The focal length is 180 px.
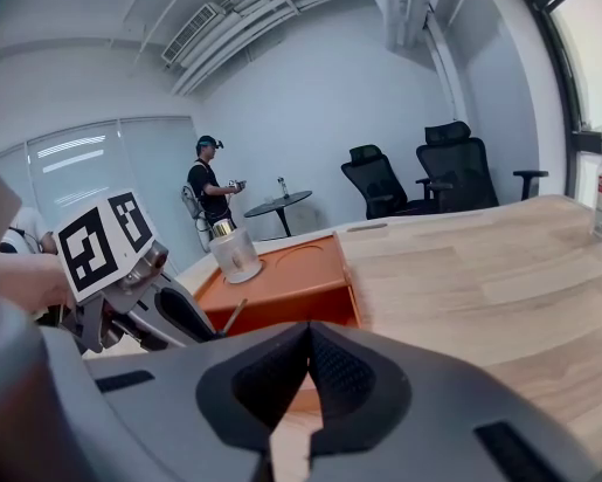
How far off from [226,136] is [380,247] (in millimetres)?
2632

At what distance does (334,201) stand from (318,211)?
0.825 feet

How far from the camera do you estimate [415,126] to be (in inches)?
53.50

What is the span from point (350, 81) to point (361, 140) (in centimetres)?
65.6

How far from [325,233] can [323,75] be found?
197.2 cm

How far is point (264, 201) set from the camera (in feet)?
7.87

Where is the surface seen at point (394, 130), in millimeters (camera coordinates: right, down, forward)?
(937, -1112, 1463)

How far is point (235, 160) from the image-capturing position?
7.452 feet

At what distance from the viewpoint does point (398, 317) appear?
0.651 ft

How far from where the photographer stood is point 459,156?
0.86 meters

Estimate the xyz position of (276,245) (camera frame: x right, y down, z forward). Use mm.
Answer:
(-84, 14, 603)

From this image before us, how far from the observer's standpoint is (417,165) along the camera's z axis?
1515 millimetres

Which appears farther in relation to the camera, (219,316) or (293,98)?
(293,98)

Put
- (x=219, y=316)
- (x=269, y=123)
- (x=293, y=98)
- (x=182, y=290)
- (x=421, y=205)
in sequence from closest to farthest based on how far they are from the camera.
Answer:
(x=182, y=290) → (x=219, y=316) → (x=421, y=205) → (x=293, y=98) → (x=269, y=123)

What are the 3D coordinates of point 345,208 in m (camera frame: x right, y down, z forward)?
(0.536, -0.388, 2.067)

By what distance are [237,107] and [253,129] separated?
0.41 m

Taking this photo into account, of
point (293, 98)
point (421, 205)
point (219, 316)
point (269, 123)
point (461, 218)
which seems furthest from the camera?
point (269, 123)

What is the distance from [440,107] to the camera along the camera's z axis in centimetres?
116.2

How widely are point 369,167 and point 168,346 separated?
5.665 feet

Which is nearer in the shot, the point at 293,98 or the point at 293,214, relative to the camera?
the point at 293,98

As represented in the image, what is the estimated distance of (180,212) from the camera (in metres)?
1.97

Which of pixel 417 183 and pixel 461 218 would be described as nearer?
pixel 461 218

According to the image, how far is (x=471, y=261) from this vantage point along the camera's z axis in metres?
0.22
